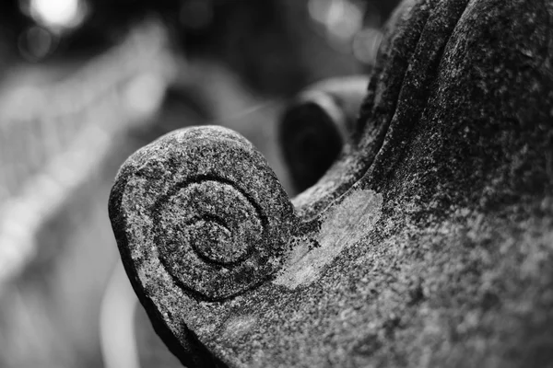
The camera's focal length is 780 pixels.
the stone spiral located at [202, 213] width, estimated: 4.3 inches
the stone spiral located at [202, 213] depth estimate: 18.8 inches
